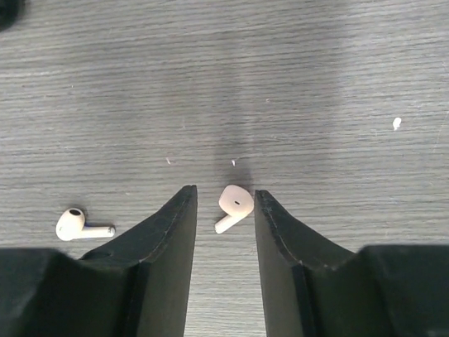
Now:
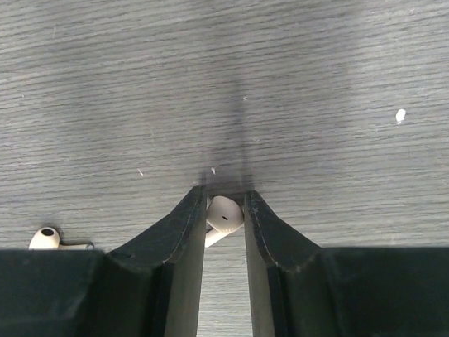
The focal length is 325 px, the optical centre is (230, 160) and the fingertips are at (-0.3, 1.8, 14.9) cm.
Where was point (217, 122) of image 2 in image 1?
[241, 120]
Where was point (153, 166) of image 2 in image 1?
[180, 156]
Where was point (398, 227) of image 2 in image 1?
[391, 222]
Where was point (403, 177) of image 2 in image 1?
[397, 177]
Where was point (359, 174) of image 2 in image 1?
[359, 172]
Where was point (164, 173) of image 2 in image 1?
[189, 162]
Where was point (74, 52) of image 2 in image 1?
[123, 51]
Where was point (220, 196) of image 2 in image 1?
[234, 185]
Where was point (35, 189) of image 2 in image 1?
[68, 171]
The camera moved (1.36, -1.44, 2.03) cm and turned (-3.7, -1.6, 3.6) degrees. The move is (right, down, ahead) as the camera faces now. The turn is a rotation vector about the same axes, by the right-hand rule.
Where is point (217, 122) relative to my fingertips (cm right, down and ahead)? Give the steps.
In image 1: (241, 120)
Lens distortion: small
Corrected for the turn = (241, 120) rotated by (3.7, 1.6, -3.6) degrees = (247, 98)
Shift in x = 247 - 217 = 30 px
Pixels from centre = 247 - 230 = 17 px
Depth = (focal length * move right - pixels from centre * move ahead) / shift = (325 * 1.36 - 17 * 2.03) / 30 = (442 - 34.51) / 30 = 407.49 / 30 = 13.6 cm
Right of the camera = (x - centre x) * depth / focal length = (217 - 230) * 13.6 / 325 = -0.5 cm
Down from the camera = (y - centre y) * depth / focal length = (122 - 160) * 13.6 / 325 = -1.6 cm
Offset = (right, down, depth) - fingertips = (-0.5, -1.6, 13.6) - (-0.3, 1.8, 14.9) = (-0.2, -3.4, -1.3) cm
Is that point where the fingertips would close? no
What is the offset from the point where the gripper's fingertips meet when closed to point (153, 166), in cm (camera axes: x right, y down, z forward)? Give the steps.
In image 1: (180, 156)
Lens distortion: small
Corrected for the turn = (180, 156) rotated by (3.7, 1.6, -3.6) degrees = (188, 138)
Shift in x = 188 - 153 = 35 px
Pixels from centre = 188 - 230 = -42 px
Depth = (focal length * move right - pixels from centre * move ahead) / shift = (325 * 1.36 - (-42) * 2.03) / 35 = (442 - (-85.26)) / 35 = 527.26 / 35 = 15.1 cm
Right of the camera = (x - centre x) * depth / focal length = (153 - 230) * 15.1 / 325 = -3.6 cm
Down from the camera = (y - centre y) * depth / focal length = (166 - 160) * 15.1 / 325 = 0.3 cm
Offset = (right, down, depth) - fingertips = (-3.6, 0.3, 15.1) - (-0.3, 1.8, 14.9) = (-3.3, -1.5, 0.2) cm
Is that point where the fingertips would close? maybe
